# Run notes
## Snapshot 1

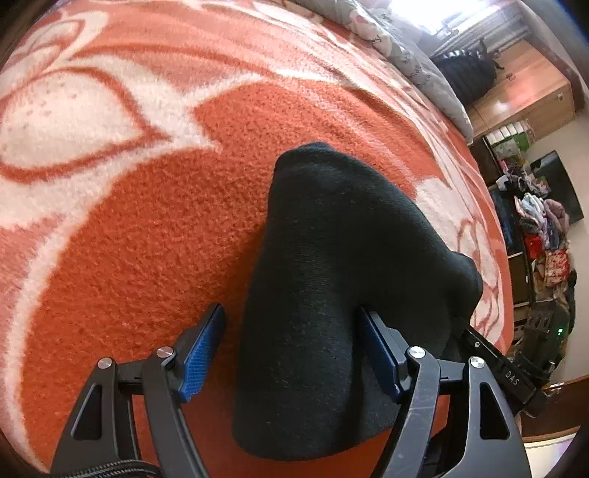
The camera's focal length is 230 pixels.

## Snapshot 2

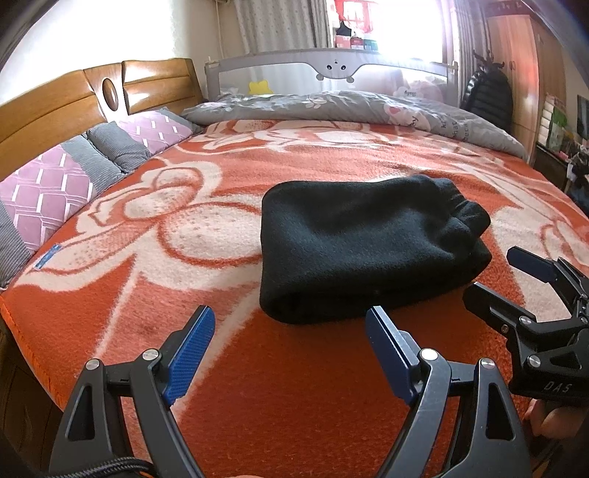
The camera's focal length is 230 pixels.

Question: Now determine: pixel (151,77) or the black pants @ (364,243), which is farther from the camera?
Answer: Looks like pixel (151,77).

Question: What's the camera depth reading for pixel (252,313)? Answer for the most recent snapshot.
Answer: I'd estimate 0.192 m.

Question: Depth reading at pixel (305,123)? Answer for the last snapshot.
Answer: Close to 0.864 m.

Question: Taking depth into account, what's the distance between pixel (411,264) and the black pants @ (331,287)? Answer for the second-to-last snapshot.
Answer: 0.052 m

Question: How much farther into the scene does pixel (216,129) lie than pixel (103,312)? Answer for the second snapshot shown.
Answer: That's about 0.772 m.

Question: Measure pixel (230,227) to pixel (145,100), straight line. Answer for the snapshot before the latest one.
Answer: It comes to 0.141 m.

